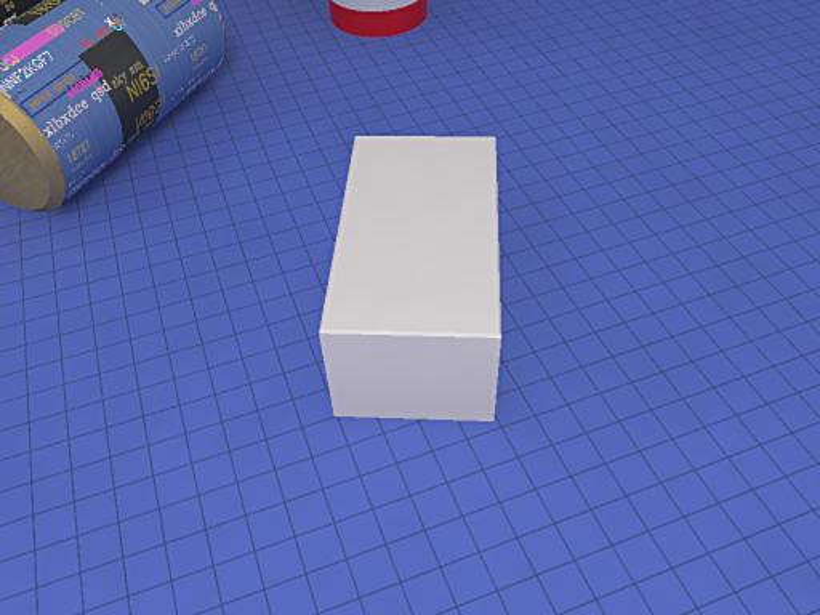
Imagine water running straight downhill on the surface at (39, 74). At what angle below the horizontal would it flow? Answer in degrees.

38

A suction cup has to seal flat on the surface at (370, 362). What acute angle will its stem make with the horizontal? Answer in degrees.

0

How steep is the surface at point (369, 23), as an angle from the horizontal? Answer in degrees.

90

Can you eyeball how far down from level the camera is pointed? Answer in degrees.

47

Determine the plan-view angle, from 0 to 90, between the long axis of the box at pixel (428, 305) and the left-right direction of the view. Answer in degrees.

87

